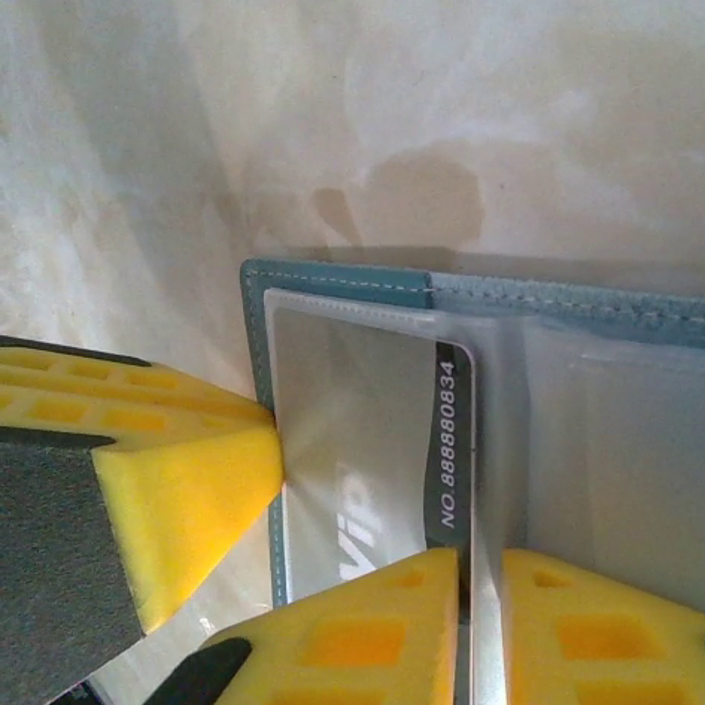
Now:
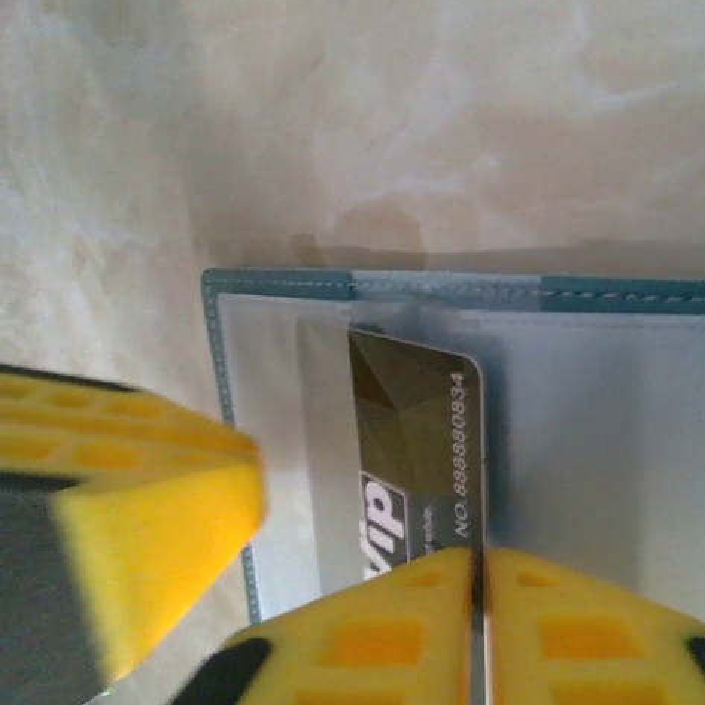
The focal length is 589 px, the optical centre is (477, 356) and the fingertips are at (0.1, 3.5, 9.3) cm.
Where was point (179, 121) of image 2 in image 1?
[181, 51]
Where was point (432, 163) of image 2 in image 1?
[499, 101]
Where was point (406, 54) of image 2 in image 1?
out of view
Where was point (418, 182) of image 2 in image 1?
[478, 126]
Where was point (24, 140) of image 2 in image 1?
[5, 73]
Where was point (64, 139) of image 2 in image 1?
[49, 72]
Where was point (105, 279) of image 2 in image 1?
[97, 234]
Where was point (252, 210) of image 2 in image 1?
[267, 159]
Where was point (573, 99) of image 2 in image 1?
[703, 14]
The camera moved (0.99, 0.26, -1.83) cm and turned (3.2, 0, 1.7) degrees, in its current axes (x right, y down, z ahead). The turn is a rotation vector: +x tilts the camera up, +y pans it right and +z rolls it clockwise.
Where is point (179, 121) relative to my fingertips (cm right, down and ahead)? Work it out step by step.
In image 1: (181, 51)
Lens distortion: small
Corrected for the turn = (181, 51) rotated by (-3.2, 0, -1.7) degrees = (181, 100)
Shift in y = 100 - 121 = -21 px
Pixels from centre = 100 - 356 = -256 px
Depth = (focal length * move down - pixels from centre * move ahead) / shift = (589 * 0.26 - (-256) * (-1.83)) / (-21) = (153.14 - 468.48) / (-21) = -315.34 / (-21) = 15.0 cm
Right of the camera ≈ -7.7 cm
Down from the camera ≈ -6.1 cm
From the fingertips = (right, down, depth) - fingertips = (-7.7, -6.1, 15.0) - (0.1, 3.5, 9.3) = (-7.8, -9.6, 5.7) cm
Between the fingers? no
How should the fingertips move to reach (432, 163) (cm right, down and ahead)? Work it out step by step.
In image 1: (499, 101)
Lens distortion: small
Corrected for the turn = (499, 101) rotated by (-3.2, 0, -1.7) degrees = (492, 139)
Shift in x = 492 - 432 = 60 px
Pixels from centre = 492 - 477 = 15 px
Depth = (focal length * move right - pixels from centre * move ahead) / shift = (589 * 0.99 - 15 * (-1.83)) / 60 = (583.11 - (-27.45)) / 60 = 610.56 / 60 = 10.2 cm
Right of the camera = (x - centre x) * depth / focal length = (432 - 477) * 10.2 / 589 = -0.8 cm
Down from the camera = (y - centre y) * depth / focal length = (163 - 356) * 10.2 / 589 = -3.3 cm
From the fingertips = (right, down, depth) - fingertips = (-0.8, -3.3, 10.2) - (0.1, 3.5, 9.3) = (-0.9, -6.8, 0.9) cm
Between the fingers? no
